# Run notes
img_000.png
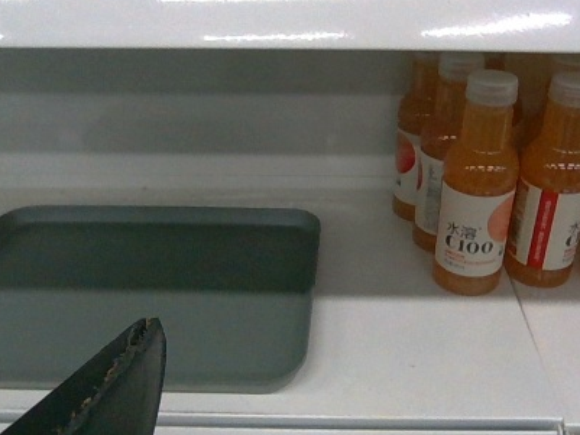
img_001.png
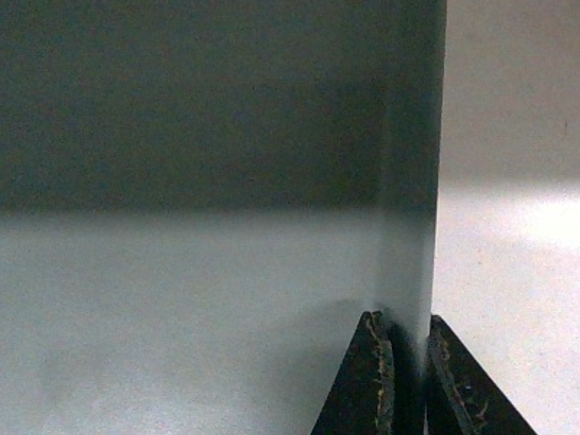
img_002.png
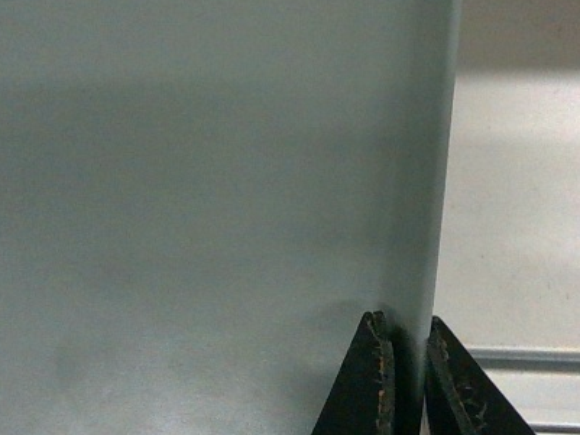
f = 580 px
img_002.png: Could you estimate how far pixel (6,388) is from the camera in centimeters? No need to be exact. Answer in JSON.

{"result_cm": 11}

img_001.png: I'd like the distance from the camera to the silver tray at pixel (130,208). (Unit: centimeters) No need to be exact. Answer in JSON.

{"result_cm": 12}

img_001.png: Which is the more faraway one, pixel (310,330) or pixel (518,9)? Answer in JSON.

{"result": "pixel (518,9)"}

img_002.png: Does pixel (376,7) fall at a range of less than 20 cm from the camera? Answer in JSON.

{"result": true}

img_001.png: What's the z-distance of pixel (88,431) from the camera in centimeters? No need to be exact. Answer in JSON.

{"result_cm": 10}

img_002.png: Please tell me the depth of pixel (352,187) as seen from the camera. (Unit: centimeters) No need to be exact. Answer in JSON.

{"result_cm": 11}

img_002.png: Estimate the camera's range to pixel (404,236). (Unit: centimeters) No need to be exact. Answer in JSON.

{"result_cm": 11}

